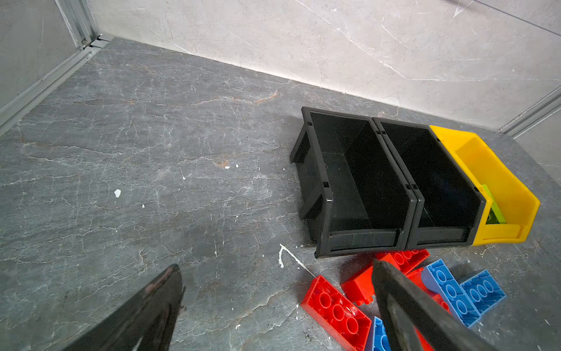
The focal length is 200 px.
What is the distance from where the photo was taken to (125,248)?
0.665 ft

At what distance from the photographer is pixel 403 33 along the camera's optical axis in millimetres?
446

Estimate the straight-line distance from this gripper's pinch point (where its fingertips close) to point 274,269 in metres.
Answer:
0.144

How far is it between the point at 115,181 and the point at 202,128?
133 mm

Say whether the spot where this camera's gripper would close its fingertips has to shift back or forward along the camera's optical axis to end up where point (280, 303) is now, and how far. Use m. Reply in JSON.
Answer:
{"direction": "forward", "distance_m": 0.114}

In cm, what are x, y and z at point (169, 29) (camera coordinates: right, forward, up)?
(-23.9, 42.6, 27.8)

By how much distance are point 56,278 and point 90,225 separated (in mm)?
48

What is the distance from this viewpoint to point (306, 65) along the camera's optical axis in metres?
0.488

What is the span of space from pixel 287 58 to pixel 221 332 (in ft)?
1.614

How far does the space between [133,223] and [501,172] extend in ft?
1.821

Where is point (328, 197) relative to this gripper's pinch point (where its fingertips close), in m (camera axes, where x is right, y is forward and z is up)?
(0.052, 0.112, 0.021)

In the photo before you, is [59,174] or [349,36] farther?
[349,36]

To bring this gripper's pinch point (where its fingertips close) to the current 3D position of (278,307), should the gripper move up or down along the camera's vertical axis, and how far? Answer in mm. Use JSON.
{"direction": "down", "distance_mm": 86}

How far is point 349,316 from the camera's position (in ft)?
0.663

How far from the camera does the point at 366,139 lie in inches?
12.05

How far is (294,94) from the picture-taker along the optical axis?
0.443 metres

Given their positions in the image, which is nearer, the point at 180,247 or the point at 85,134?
the point at 180,247

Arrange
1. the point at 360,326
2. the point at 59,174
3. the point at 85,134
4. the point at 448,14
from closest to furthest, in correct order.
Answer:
the point at 360,326 → the point at 59,174 → the point at 85,134 → the point at 448,14

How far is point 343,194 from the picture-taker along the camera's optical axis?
0.309 m

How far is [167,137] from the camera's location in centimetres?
29.5

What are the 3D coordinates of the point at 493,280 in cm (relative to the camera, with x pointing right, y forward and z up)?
(29.2, 26.8, -14.4)

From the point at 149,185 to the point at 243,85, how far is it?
0.265m

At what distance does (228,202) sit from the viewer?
0.259m

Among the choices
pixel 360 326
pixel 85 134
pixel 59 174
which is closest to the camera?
pixel 360 326

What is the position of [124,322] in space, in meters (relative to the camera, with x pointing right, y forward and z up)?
(-0.049, 0.062, -0.046)

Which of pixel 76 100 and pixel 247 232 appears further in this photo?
pixel 76 100

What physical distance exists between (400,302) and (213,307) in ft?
0.591
